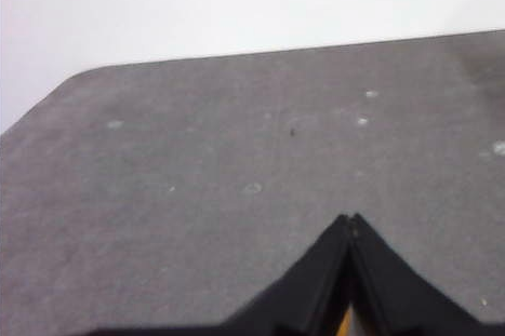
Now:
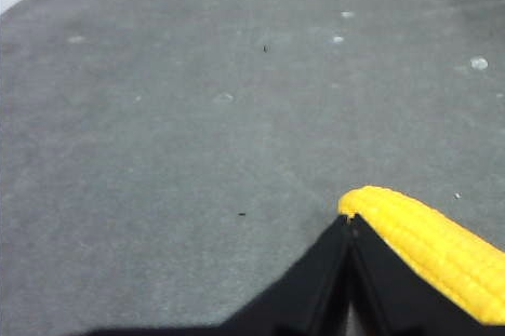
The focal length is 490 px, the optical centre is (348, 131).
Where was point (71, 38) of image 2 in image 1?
[110, 123]
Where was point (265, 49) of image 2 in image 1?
[292, 133]
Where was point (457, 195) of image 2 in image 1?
[484, 301]
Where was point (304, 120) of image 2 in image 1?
[330, 213]
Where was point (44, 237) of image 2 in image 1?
out of view
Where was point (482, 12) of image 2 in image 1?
[504, 90]
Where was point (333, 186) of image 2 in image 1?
hidden
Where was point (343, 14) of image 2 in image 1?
[367, 94]
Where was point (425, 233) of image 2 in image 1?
out of view
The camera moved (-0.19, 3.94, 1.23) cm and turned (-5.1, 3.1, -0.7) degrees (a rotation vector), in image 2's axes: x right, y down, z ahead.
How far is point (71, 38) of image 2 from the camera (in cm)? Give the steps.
Same point in image 1: (110, 123)
Lens distortion: small
Corrected for the turn = (110, 123) rotated by (5.1, -3.1, 0.7) degrees = (75, 75)
Parallax in y = 75 − 38 = 37 px
Pixels from centre = 75 − 131 = -56 px
Depth = (focal length × move down − pixels from centre × move ahead) ÷ parallax = (490 × 3.94 − (-56) × 1.23) ÷ 37 = (1930.6 − (-68.88)) ÷ 37 = 1999.48 ÷ 37 = 54.0 cm
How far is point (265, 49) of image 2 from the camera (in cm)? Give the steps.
Same point in image 1: (292, 133)
Lens distortion: small
Corrected for the turn = (292, 133) rotated by (5.1, -3.1, 0.7) degrees = (265, 88)
Parallax in y = 88 − 49 = 39 px
Pixels from centre = 88 − 131 = -43 px
Depth = (focal length × move down − pixels from centre × move ahead) ÷ parallax = (490 × 3.94 − (-43) × 1.23) ÷ 39 = (1930.6 − (-52.89)) ÷ 39 = 1983.49 ÷ 39 = 50.9 cm
